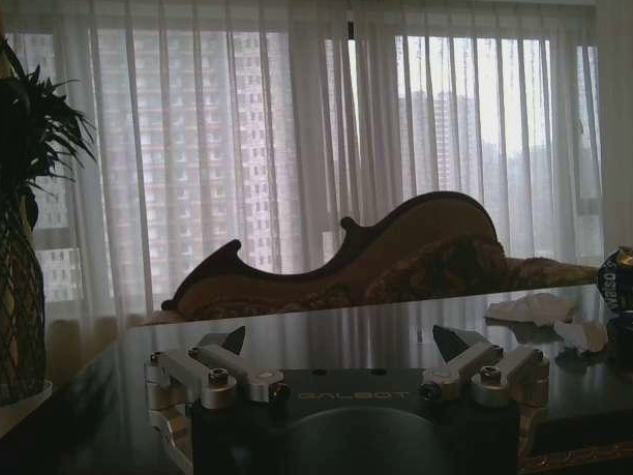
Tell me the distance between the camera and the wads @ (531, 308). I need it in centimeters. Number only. 57
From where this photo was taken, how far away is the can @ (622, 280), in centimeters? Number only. 57
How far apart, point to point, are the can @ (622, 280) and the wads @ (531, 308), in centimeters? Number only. 14
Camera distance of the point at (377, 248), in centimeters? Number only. 199
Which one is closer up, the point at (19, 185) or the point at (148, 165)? point at (19, 185)
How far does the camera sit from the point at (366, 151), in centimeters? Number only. 261
